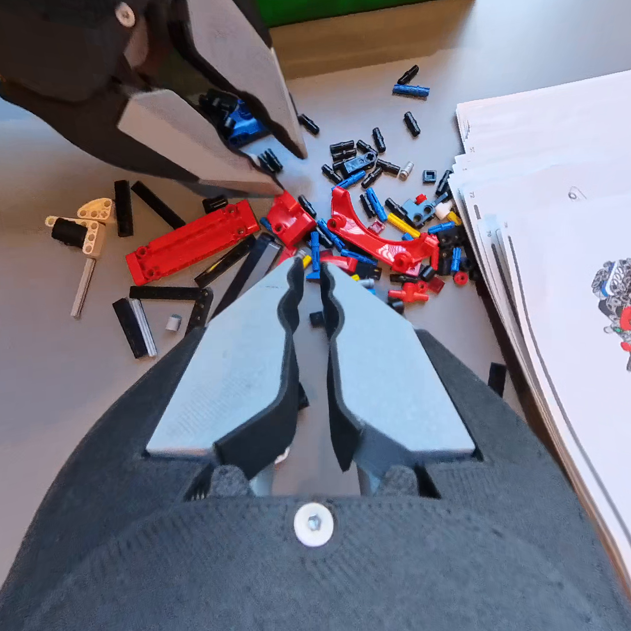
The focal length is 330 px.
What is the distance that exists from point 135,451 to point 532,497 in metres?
0.072

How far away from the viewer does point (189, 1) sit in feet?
0.381

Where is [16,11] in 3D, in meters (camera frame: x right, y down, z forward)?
(-0.087, -0.088, 0.089)

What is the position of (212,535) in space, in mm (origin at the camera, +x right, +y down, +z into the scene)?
(-15, 32, 50)

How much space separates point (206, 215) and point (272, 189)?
0.056 m

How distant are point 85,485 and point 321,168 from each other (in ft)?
0.677

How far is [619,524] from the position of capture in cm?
14.6

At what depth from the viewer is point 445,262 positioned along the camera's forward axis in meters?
0.198

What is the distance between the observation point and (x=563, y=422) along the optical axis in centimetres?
16.3

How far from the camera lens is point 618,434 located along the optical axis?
15.9 centimetres

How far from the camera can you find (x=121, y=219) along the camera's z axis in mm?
219

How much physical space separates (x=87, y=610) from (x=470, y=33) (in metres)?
0.321

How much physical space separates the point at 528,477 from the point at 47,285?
280 mm

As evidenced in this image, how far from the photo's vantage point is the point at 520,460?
6.5cm

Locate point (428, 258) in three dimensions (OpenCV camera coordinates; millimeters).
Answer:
(70, -37, 205)

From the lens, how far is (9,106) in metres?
0.240

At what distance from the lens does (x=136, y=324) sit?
8.36 inches
